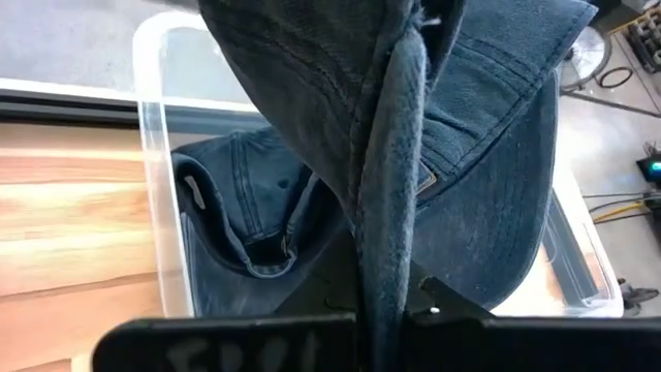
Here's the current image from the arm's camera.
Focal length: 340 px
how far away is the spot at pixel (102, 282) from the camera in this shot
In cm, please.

27.4 centimetres

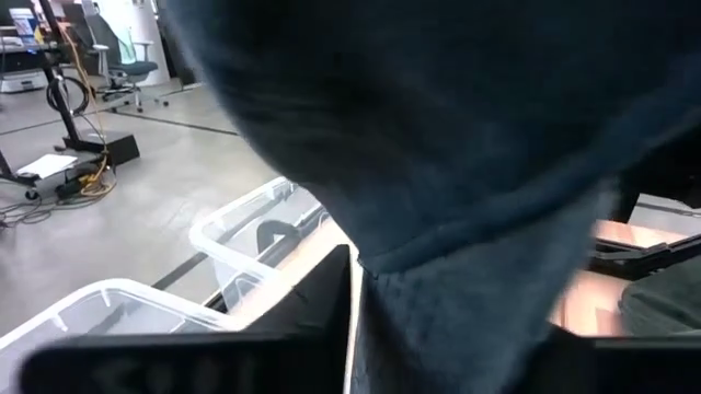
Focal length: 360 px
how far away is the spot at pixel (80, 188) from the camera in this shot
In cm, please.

257.5 centimetres

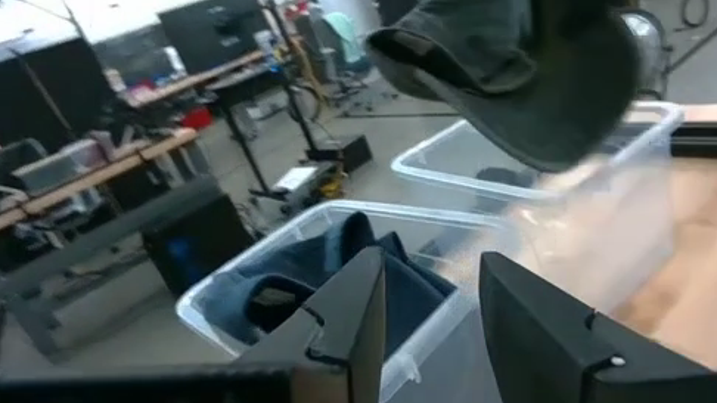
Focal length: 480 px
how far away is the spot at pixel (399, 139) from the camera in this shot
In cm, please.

363.4 centimetres

